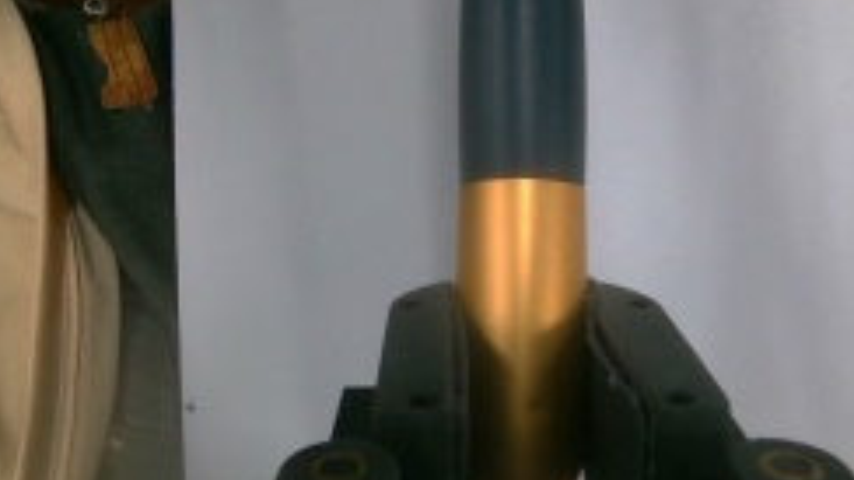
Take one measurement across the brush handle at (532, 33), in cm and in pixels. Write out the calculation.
Actual size ≈ 1.3 cm
Endpoints: (463, 33), (582, 33)
Size in pixels = 582 − 463 = 119 px
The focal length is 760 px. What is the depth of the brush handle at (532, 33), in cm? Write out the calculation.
Depth = focal length × actual size ÷ size in pixels = 760 × 1.3 ÷ 119 = 8.3 cm
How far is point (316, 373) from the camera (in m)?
0.172
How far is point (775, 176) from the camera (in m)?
0.158
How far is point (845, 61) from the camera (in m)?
0.157
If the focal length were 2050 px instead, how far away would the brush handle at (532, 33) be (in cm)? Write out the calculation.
Depth = focal length × actual size ÷ size in pixels = 2050 × 1.3 ÷ 119 = 22.4 cm
